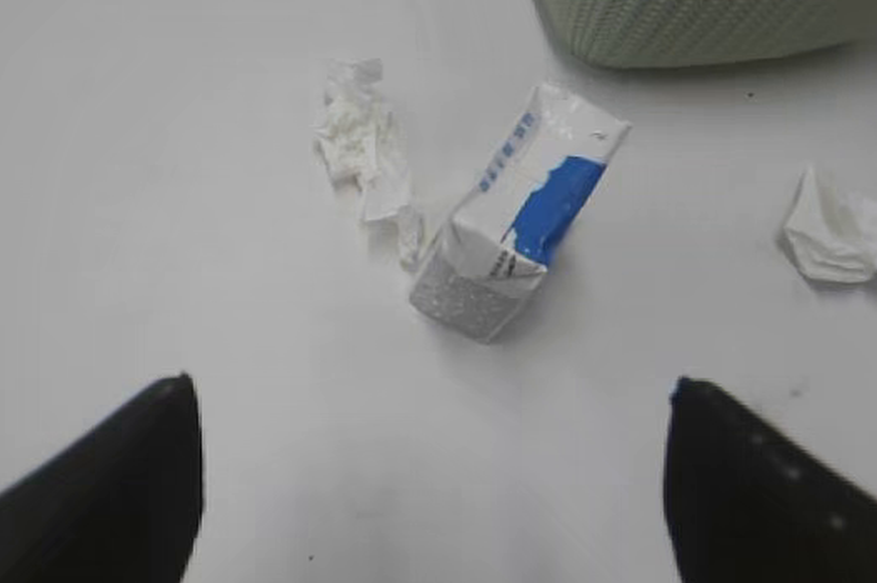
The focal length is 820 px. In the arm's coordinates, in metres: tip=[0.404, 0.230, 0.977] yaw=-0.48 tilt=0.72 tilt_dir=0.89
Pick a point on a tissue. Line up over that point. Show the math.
Tissue: at (846, 237)
Spot straight below the gripper: (329, 485)
Gap right in the image ≈ 0.226 m
Gap up in the image ≈ 0.110 m
Image right, in the arm's axes = (cos(yaw), sin(yaw)) = (cos(-0.48), sin(-0.48)) = (0.887, -0.462)
Image up, in the arm's axes = (-sin(yaw), cos(yaw)) = (0.462, 0.887)
Move = gap right × image right + gap up × image up = 0.226 × (0.887, -0.462) + 0.110 × (0.462, 0.887) = (0.251, -0.007) m
New position = tip + move = (0.404, 0.230) + (0.251, -0.007) = (0.655, 0.223) m
Length of the move = √(0.251² + (-0.007)²) = 0.251 m
Already lined up (within 0.02 m)? 0.251 ≥ 0.02, so no
